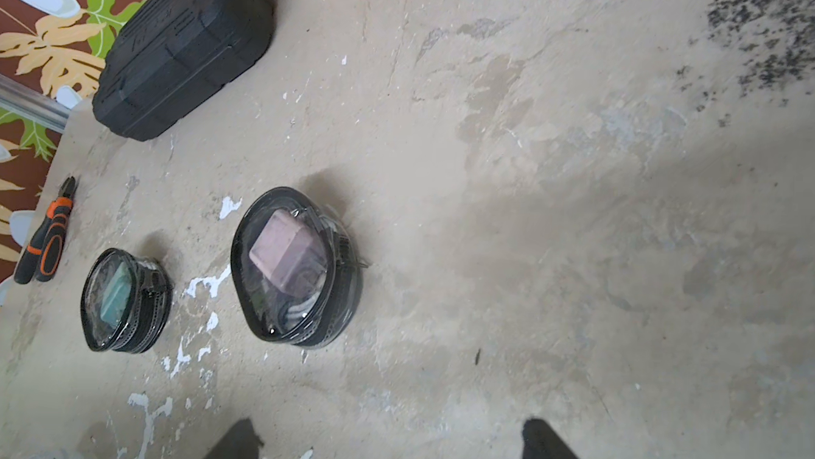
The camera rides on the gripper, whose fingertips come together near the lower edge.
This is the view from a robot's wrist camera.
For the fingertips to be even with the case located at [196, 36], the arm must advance 358 mm.
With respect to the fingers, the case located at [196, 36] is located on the left.
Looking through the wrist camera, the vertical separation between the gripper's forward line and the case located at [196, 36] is 51 mm up.
